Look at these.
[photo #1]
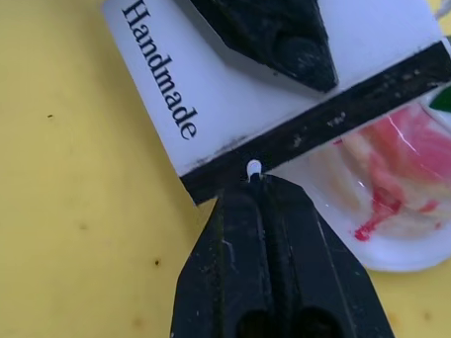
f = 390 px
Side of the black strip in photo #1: right.
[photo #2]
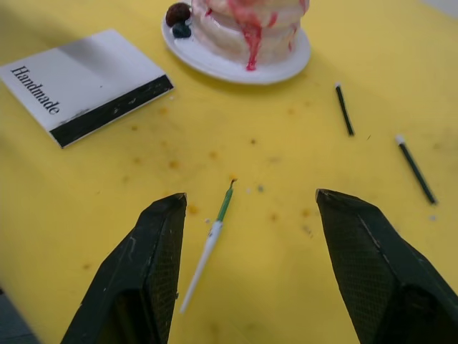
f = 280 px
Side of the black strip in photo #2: left.
